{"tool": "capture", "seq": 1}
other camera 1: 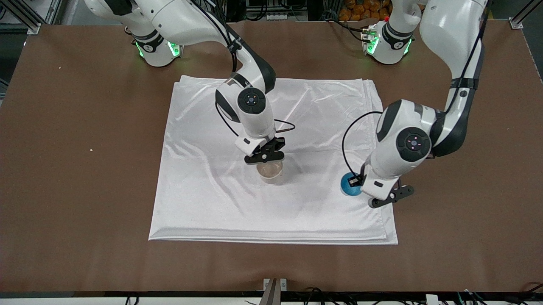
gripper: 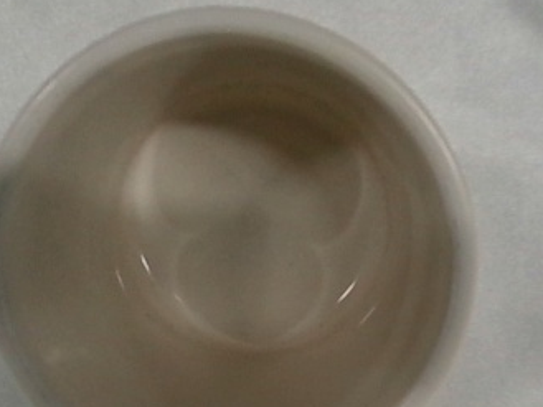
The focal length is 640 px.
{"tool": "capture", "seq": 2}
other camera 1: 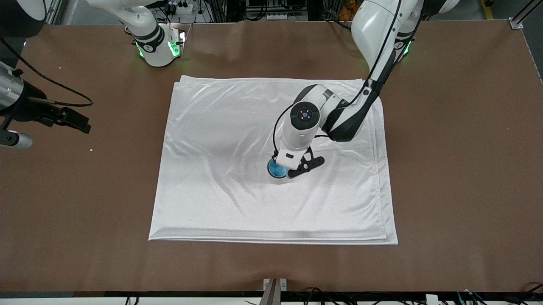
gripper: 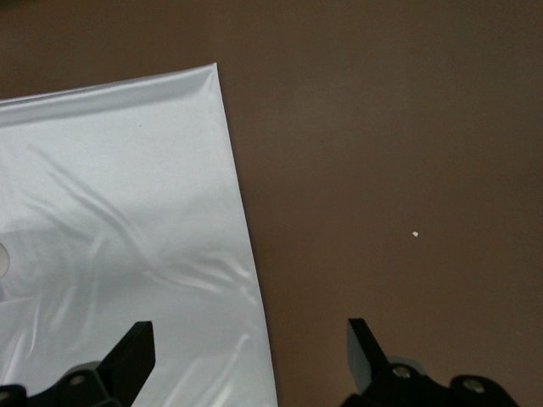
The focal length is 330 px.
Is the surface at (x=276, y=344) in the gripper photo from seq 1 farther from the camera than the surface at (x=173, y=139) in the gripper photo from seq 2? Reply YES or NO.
NO
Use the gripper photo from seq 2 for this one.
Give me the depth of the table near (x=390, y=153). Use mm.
approx. 575 mm
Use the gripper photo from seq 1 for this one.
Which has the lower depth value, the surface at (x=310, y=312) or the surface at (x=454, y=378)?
the surface at (x=310, y=312)
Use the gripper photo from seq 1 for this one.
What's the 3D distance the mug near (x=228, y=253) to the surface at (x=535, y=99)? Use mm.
approx. 133 mm
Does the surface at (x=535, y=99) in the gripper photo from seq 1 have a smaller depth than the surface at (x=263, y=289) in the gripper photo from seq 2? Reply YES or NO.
YES
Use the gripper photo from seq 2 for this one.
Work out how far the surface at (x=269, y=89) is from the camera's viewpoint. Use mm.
approx. 555 mm
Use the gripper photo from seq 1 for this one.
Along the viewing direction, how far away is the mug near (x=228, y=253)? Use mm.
approx. 195 mm
